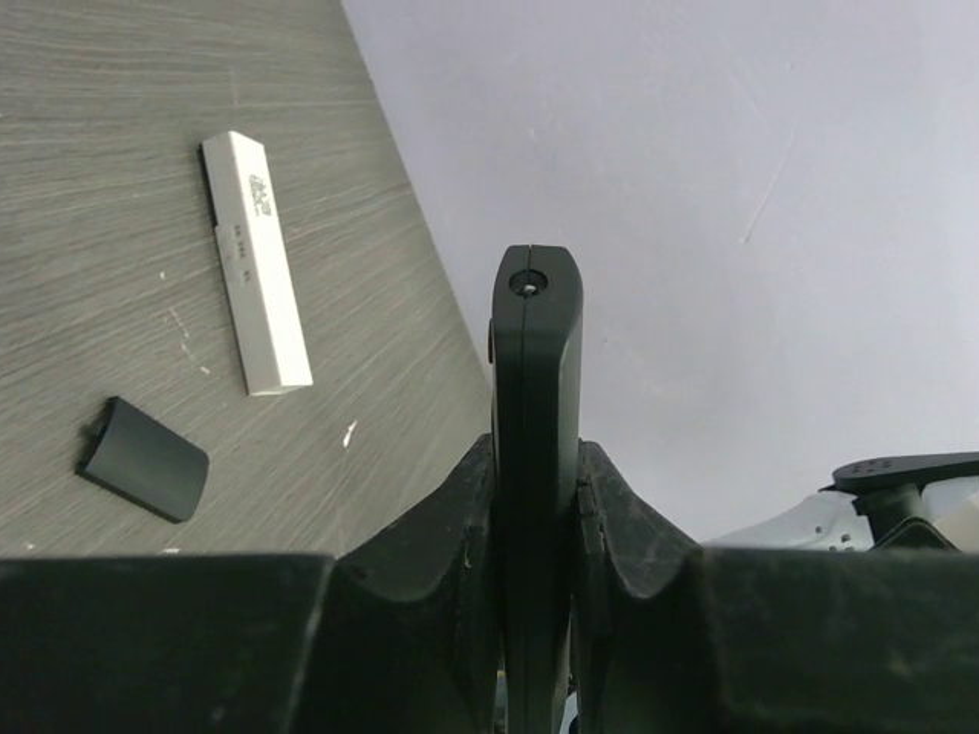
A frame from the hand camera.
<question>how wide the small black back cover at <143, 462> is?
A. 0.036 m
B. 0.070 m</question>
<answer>A. 0.036 m</answer>
